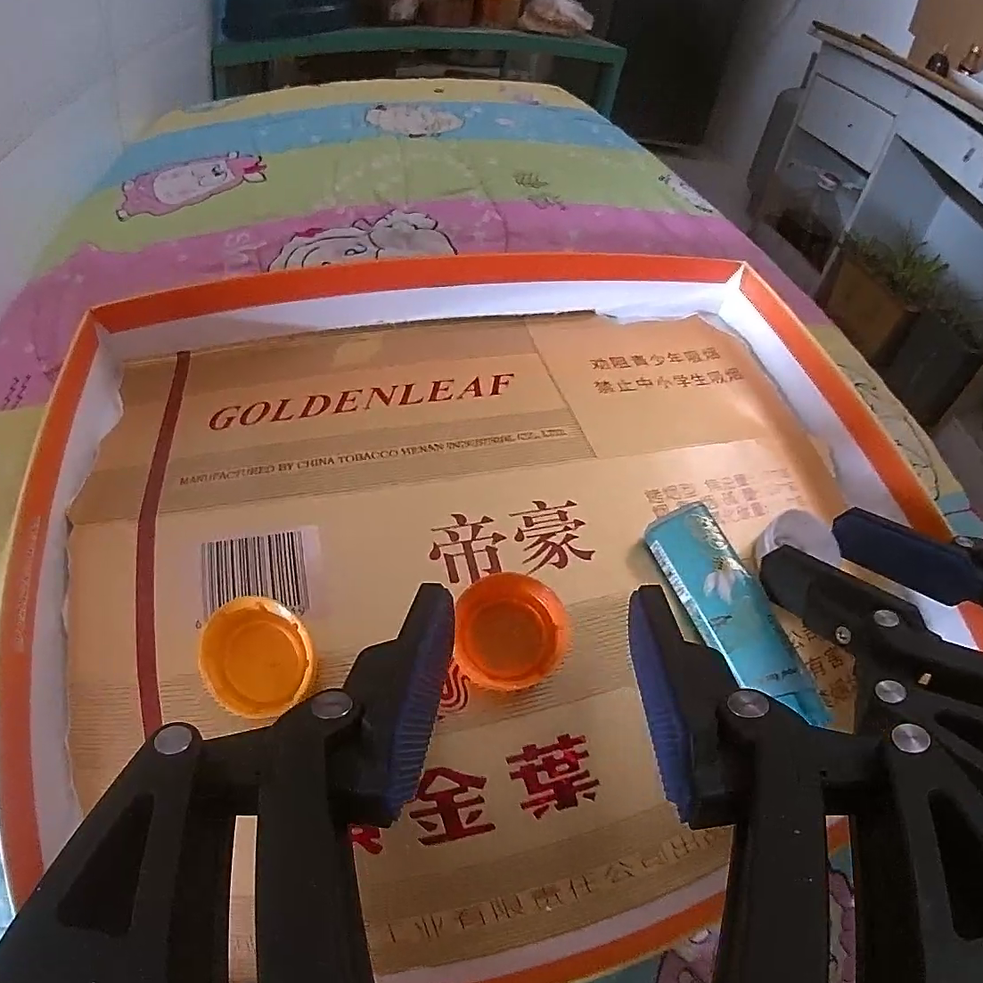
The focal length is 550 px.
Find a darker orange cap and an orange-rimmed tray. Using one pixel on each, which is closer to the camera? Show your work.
Darker orange cap: pixel (511, 642), depth ≈ 14.0 cm
Orange-rimmed tray: pixel (413, 276), depth ≈ 20.6 cm
Comparison: 14.0 < 20.6
Closer to the camera: darker orange cap
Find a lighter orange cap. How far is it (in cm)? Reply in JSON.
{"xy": [258, 655], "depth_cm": 11.9}
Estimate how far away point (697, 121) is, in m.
1.98
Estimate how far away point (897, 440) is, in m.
0.24
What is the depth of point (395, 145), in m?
0.36
